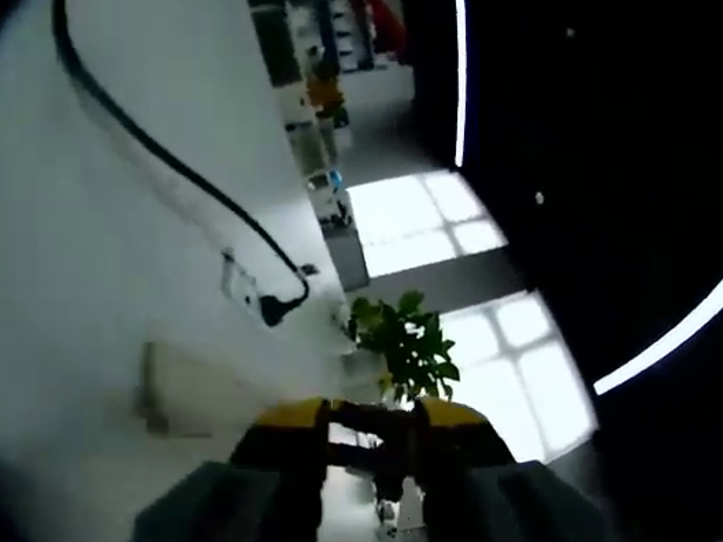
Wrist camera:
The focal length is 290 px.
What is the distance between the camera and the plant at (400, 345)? 0.88 m
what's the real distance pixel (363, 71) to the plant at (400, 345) 4.50 m
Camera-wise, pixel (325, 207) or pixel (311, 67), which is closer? Pixel (311, 67)
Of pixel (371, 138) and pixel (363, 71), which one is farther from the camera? Pixel (371, 138)
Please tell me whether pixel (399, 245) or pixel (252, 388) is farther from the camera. Pixel (399, 245)
